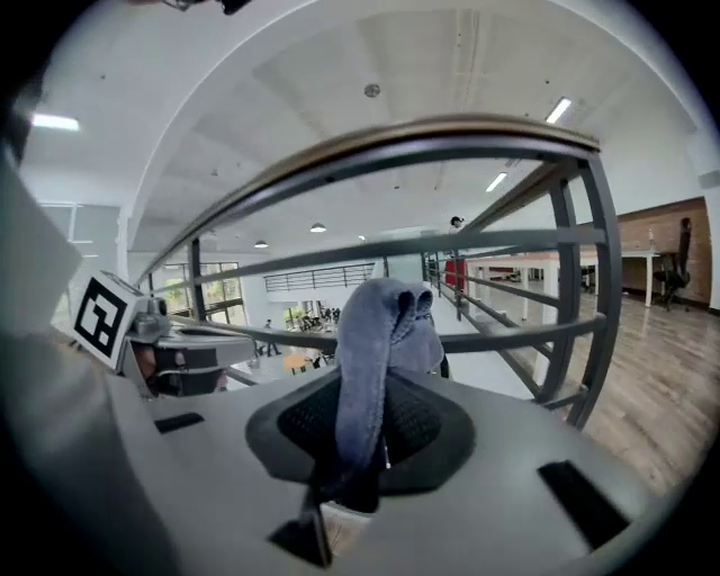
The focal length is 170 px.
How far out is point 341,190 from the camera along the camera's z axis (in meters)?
5.674

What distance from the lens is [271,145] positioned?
289.5 centimetres

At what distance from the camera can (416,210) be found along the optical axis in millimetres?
5924

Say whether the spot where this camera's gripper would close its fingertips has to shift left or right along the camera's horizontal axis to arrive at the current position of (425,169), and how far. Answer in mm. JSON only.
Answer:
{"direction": "right", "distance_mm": 1957}

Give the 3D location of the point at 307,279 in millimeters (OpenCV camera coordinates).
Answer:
(-2477, -211, 7636)

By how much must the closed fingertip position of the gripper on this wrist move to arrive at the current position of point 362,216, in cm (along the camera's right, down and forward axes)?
(6.5, -277.0, 645.0)

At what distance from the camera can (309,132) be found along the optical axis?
279.7cm

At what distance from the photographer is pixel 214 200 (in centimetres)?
404.6

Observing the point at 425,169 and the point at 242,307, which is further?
the point at 242,307

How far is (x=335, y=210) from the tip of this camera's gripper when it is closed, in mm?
7426

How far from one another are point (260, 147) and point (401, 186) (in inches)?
181.10

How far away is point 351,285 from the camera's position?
702.6 centimetres

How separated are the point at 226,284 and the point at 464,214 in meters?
10.256

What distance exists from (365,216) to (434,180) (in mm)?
2924

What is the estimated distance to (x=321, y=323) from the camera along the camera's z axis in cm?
1136.0

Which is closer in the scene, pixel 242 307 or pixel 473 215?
pixel 473 215

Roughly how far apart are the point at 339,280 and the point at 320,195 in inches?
137.27

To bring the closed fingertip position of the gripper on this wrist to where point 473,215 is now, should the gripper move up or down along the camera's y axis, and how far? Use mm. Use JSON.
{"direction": "up", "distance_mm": 2529}

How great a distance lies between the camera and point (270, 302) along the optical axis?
27.819 feet

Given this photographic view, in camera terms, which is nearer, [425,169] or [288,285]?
[425,169]

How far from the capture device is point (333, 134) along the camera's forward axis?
3.001 metres

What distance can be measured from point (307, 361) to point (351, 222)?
547.0 cm

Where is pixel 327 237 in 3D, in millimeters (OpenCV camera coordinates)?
(-1455, -2013, 7181)

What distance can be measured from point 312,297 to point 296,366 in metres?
3.377

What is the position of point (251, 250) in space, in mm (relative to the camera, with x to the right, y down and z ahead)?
(-5339, -1644, 7350)
